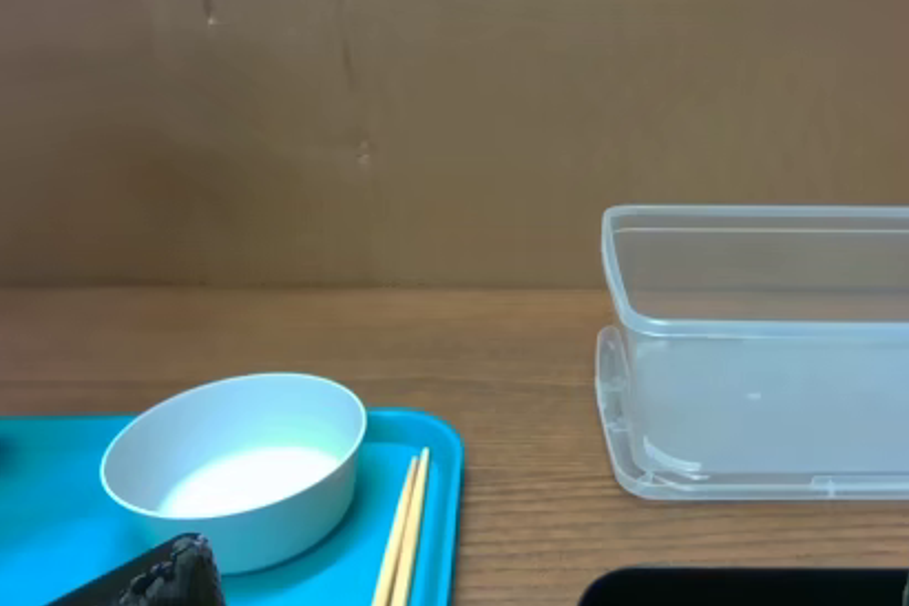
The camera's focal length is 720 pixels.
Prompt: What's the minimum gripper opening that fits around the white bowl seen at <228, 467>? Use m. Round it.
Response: Roughly 0.11 metres.

